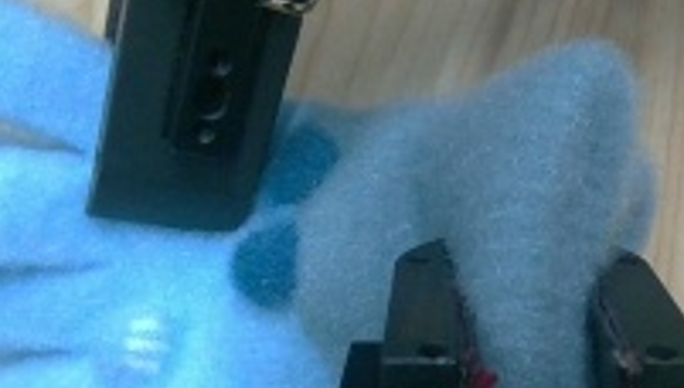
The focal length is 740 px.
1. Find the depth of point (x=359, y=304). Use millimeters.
I'd estimate 97 mm.
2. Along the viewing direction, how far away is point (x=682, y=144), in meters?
Estimated at 0.159 m.
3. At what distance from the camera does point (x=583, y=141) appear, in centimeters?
The camera is 8.7 cm from point (x=583, y=141).
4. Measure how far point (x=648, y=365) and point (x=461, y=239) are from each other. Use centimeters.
Estimated: 3.0 cm.
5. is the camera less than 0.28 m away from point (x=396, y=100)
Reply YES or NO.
YES.
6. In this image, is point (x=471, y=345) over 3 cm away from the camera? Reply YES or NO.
YES.
